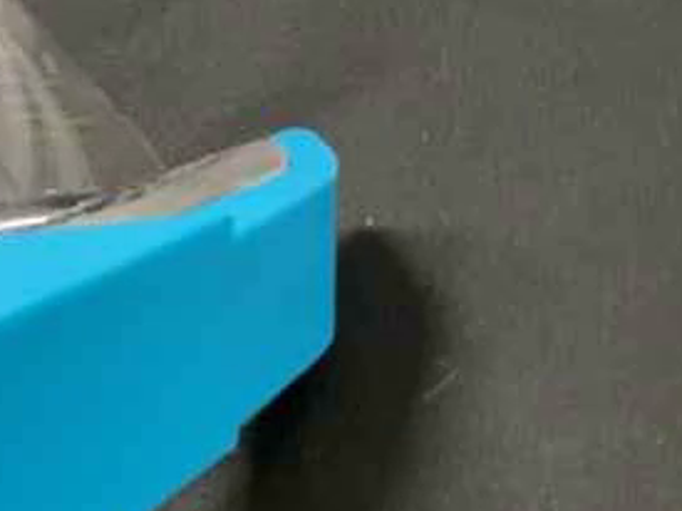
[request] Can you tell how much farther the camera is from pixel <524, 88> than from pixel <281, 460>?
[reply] About 4.9 cm.
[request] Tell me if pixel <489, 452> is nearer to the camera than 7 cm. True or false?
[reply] False.
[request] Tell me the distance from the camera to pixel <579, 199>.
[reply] About 19.3 cm.
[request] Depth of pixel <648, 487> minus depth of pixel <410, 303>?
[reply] About -3.1 cm.
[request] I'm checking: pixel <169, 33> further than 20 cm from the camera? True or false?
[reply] True.
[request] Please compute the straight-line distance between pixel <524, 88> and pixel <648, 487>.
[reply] About 9.0 cm.
